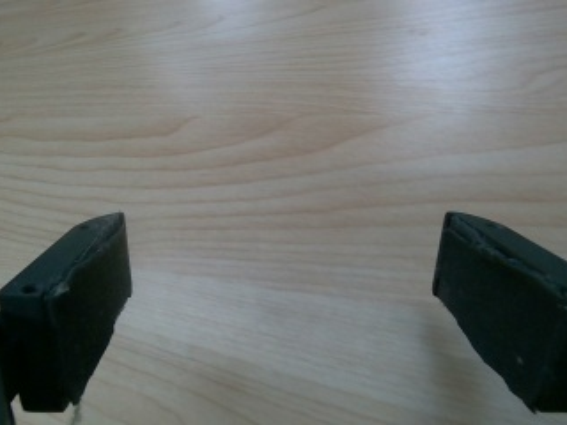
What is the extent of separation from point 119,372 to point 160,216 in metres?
0.063

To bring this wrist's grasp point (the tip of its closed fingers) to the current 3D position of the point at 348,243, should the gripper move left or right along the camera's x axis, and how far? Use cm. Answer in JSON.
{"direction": "right", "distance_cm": 2.3}

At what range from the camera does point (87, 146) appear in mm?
199

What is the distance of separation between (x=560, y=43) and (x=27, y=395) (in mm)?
223

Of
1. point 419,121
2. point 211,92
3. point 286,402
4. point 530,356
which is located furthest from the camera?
point 211,92

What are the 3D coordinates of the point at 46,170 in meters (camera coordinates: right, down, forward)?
(-0.125, -0.022, 0.193)

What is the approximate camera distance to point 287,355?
117 millimetres

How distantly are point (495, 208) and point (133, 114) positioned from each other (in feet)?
0.582

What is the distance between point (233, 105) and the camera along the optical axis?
0.194m

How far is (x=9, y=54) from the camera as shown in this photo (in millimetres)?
292

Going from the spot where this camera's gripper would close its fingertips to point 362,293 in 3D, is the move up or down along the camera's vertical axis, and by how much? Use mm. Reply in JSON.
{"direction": "down", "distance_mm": 19}

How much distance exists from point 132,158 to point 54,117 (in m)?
0.080

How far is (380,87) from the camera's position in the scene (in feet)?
0.590

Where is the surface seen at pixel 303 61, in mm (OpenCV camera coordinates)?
(10, -80, 204)

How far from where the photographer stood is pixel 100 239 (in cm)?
7.9

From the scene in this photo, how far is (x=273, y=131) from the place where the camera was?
0.579 ft

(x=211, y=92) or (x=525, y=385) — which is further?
(x=211, y=92)

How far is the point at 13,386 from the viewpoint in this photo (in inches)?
2.44

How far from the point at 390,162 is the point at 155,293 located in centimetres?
10.3

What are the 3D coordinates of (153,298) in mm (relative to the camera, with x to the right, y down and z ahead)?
(-48, 31, 137)

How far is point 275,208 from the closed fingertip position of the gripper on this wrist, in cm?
3.9

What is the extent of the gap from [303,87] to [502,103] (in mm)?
85

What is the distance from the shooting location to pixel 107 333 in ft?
0.263

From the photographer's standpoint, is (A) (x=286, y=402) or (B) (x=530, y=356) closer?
(B) (x=530, y=356)

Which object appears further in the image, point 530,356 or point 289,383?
point 289,383

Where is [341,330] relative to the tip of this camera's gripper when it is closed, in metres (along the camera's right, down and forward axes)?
(0.018, 0.030, 0.007)

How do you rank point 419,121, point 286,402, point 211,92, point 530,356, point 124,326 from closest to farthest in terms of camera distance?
point 530,356
point 286,402
point 124,326
point 419,121
point 211,92
